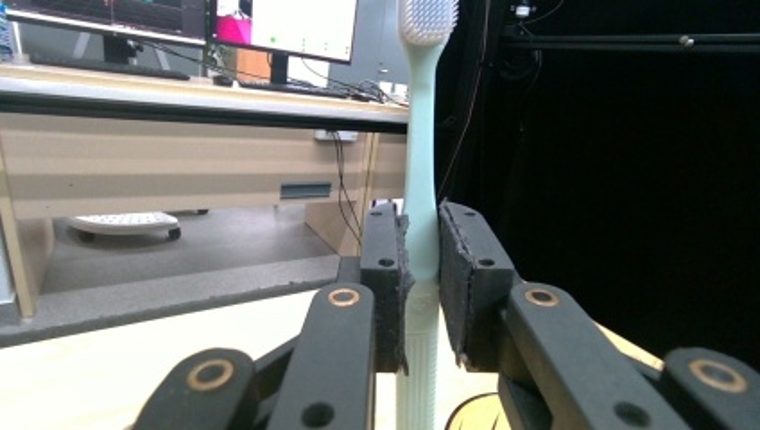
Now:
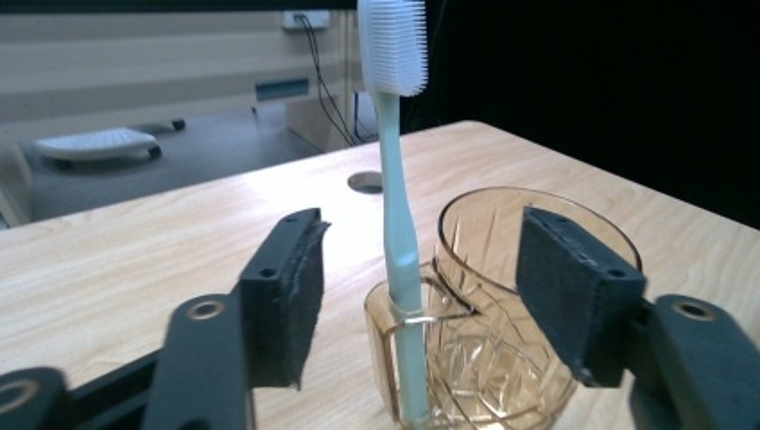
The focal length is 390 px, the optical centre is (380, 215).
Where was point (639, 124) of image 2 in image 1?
[647, 265]
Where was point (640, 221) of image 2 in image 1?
hidden
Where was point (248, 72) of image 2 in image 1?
[276, 173]
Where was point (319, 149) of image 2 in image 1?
[333, 249]
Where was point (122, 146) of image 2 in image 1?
[145, 224]
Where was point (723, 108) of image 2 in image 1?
[729, 261]
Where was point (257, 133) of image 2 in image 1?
[275, 226]
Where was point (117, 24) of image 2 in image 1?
[170, 124]
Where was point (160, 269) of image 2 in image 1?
hidden
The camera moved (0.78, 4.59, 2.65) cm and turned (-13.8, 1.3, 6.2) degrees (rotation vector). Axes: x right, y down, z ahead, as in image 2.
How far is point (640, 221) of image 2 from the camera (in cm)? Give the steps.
In image 1: hidden, so can't triangulate
Depth ≈ 35.7 cm
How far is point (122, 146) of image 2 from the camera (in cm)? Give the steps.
In image 1: (145, 224)
Lens distortion: small
With the camera's turn undone = (145, 224) rotated by (13.8, -1.3, -6.2) degrees = (126, 155)
Parallax in y = 155 - 146 = 9 px, too small to triangulate
Depth ≈ 164.0 cm
